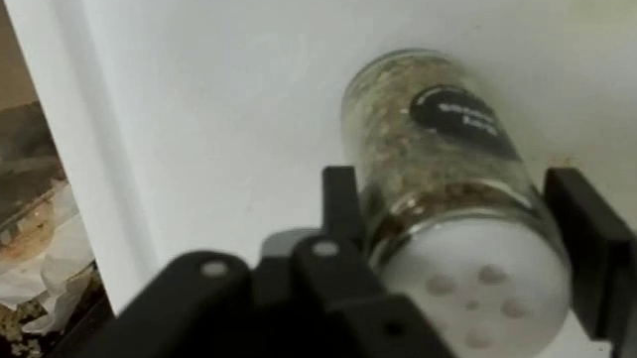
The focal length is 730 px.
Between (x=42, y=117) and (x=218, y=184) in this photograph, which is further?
(x=42, y=117)

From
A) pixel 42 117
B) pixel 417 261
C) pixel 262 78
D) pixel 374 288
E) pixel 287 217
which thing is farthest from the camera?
pixel 42 117

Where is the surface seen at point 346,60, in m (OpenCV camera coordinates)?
(0.008, -0.035, 0.214)

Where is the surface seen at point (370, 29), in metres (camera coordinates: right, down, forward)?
(0.015, -0.044, 0.209)

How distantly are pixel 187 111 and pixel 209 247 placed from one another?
0.170ft

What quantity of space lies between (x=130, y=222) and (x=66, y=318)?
278 millimetres

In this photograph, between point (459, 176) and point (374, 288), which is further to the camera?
point (459, 176)

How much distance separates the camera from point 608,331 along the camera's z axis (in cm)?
13.7

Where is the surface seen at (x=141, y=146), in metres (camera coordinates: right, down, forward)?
(-0.055, -0.010, 0.227)

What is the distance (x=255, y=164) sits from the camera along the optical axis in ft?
0.758

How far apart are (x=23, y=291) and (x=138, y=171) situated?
318 millimetres

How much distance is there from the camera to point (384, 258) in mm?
139

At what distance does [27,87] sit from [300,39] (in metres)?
0.207

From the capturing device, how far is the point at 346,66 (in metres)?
0.215

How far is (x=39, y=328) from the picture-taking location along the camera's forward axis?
0.470 meters

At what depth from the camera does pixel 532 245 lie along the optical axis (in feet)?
0.452

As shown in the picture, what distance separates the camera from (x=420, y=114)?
0.562ft

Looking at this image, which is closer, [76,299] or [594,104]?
[594,104]

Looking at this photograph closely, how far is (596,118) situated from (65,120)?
16.5 cm

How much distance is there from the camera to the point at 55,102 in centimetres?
21.7

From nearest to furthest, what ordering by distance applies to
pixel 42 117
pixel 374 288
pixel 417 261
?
pixel 374 288
pixel 417 261
pixel 42 117

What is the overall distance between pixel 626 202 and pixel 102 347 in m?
0.200

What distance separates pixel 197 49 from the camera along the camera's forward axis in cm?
21.0
